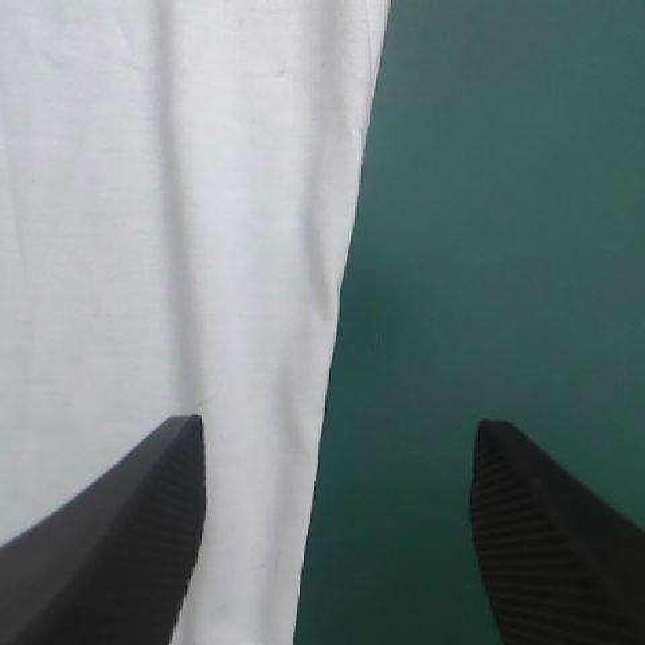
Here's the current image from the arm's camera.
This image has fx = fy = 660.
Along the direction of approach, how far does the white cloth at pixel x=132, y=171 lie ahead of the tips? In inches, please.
5.9 inches from the fingertips.
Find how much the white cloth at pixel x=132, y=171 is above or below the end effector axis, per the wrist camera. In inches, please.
Shift 1.0 inches up to line up.
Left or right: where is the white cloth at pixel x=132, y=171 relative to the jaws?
Easy: left.
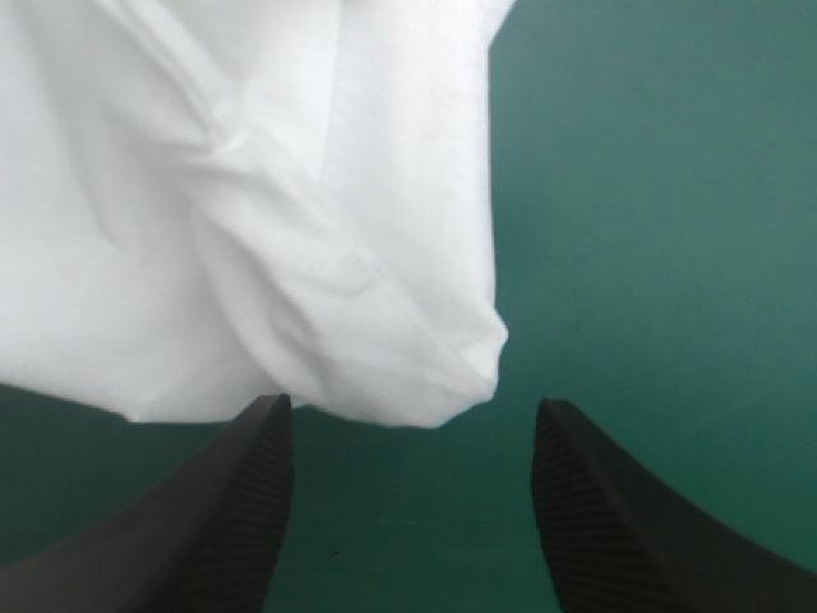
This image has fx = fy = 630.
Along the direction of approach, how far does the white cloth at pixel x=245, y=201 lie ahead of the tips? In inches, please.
2.1 inches from the fingertips.
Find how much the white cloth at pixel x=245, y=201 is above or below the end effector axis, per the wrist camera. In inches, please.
Shift 1.4 inches up to line up.
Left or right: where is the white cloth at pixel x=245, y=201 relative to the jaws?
Easy: left.
